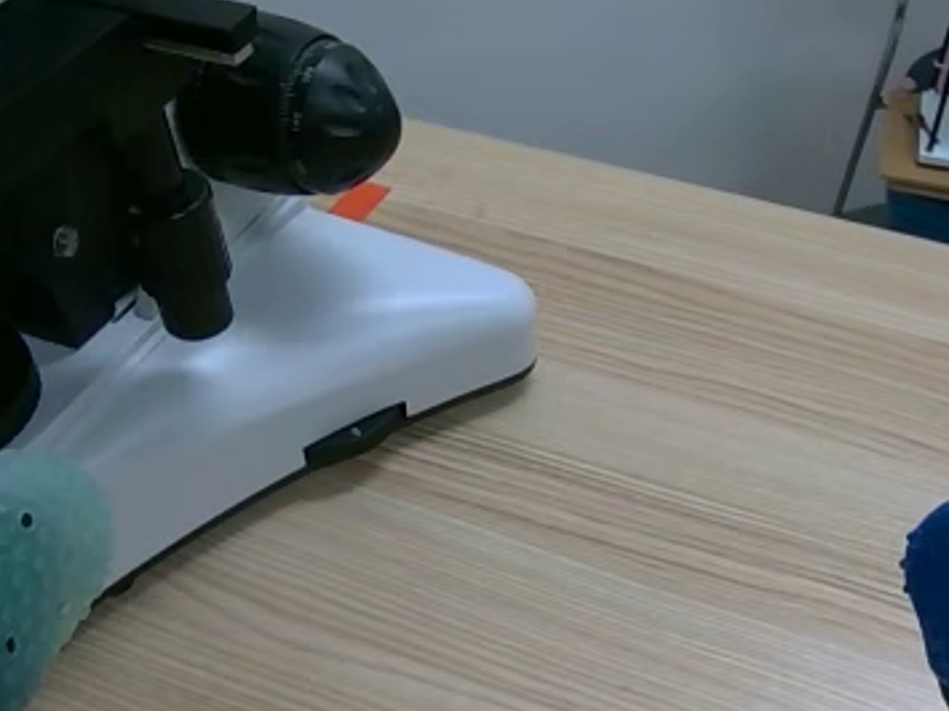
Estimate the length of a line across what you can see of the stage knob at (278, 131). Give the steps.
Actual span: about 5.9 cm
Opposite edges: (228, 181), (359, 51)
Span in pixels = sqrt((359 - 228)^2 + (181 - 51)^2) = 185 px
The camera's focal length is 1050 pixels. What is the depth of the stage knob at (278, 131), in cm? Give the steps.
Distance = focal length * actual span / span in pixels = 1050 * 5.9 / 185 = 33.5 cm
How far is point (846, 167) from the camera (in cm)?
143.3
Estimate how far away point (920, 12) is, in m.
1.236
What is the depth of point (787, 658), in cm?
35.7
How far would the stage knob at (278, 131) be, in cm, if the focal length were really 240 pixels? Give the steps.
Distance = focal length * actual span / span in pixels = 240 * 5.9 / 185 = 7.7 cm
